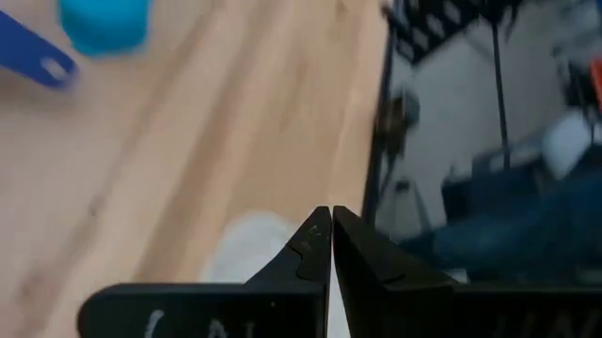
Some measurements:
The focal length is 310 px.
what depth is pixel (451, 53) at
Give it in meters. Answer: 2.233 meters or so.
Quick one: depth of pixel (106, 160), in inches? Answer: Looks like 9.2 inches.
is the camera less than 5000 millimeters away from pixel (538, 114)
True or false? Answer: True.
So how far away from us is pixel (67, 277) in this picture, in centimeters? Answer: Close to 19.9 centimeters.
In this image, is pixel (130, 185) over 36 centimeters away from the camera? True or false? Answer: False.
